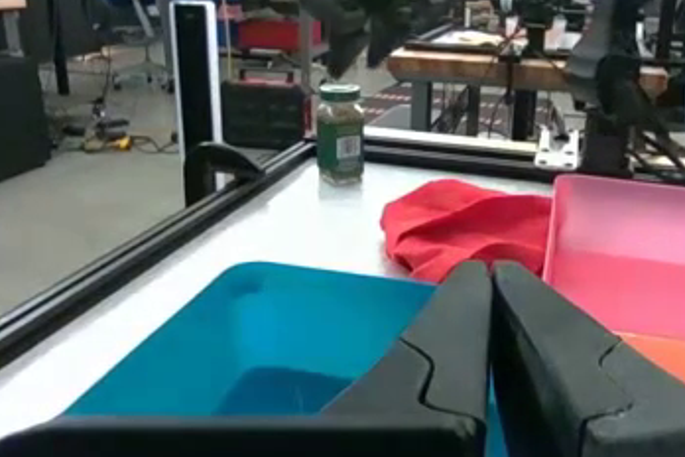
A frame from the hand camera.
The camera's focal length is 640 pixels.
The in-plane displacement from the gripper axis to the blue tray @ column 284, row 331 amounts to 10.8 centimeters left and 17.5 centimeters down.
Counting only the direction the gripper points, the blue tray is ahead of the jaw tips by 25.3 centimeters.
